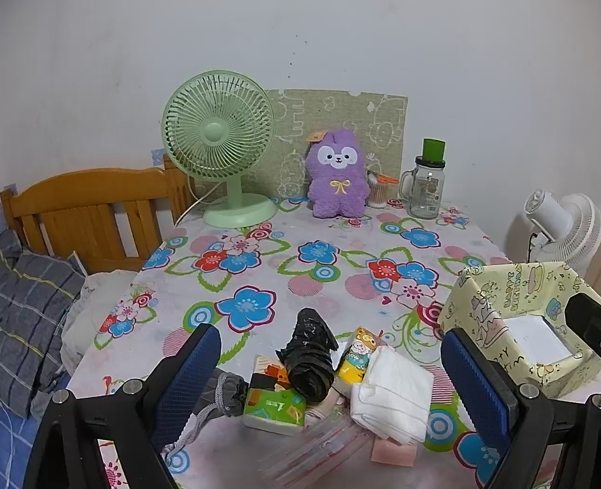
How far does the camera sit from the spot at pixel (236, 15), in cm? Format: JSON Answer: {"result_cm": 53.8}
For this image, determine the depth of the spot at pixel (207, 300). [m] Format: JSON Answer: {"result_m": 0.399}
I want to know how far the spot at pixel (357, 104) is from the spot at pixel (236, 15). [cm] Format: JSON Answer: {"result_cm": 39.3}
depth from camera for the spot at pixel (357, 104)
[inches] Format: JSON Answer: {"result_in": 25.8}
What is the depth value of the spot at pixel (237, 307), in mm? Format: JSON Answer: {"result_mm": 386}
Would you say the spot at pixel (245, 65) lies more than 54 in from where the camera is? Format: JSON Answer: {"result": false}
